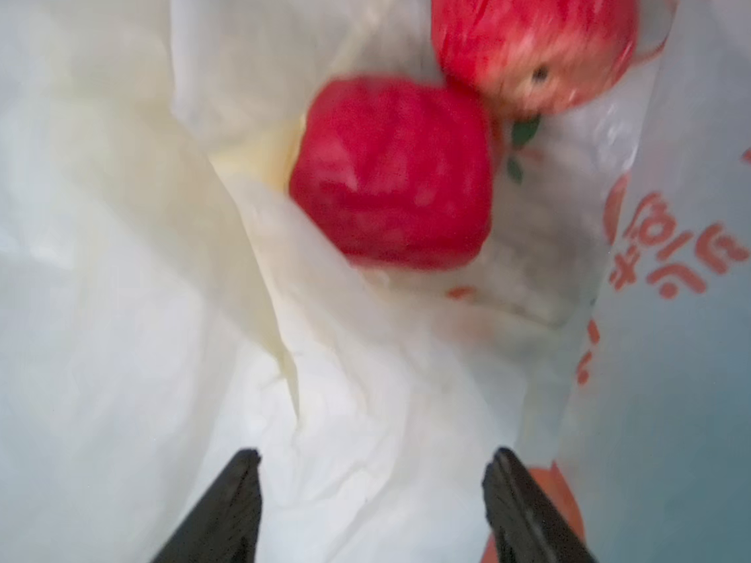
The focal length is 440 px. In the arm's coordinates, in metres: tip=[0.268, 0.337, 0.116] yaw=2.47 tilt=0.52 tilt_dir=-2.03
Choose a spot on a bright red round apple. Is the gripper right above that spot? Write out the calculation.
Bright red round apple: at (391, 173)
Spot straight below the gripper: (404, 364)
Gap right in the image ≈ -0.001 m
Gap up in the image ≈ 0.068 m
Image right, in the arm's axes = (cos(yaw), sin(yaw)) = (cos(2.47), sin(2.47)) = (-0.783, 0.622)
Image up, in the arm's axes = (-sin(yaw), cos(yaw)) = (-0.622, -0.783)
Move = gap right × image right + gap up × image up = -0.001 × (-0.783, 0.622) + 0.068 × (-0.622, -0.783) = (-0.042, -0.054) m
New position = tip + move = (0.268, 0.337) + (-0.042, -0.054) = (0.226, 0.283) m
Length of the move = √((-0.042)² + (-0.054)²) = 0.068 m
Lined up (within 0.02 m)? 0.068 ≥ 0.02, so no
